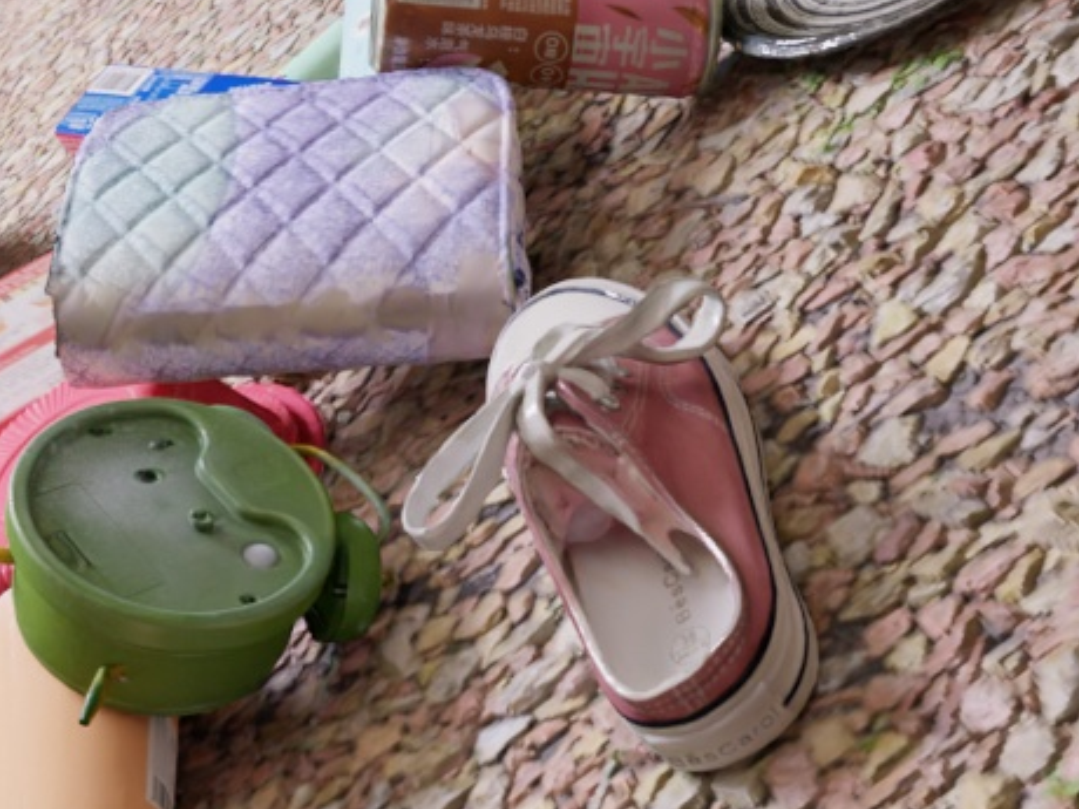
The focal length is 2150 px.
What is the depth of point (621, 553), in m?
0.660
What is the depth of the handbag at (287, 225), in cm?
89.1
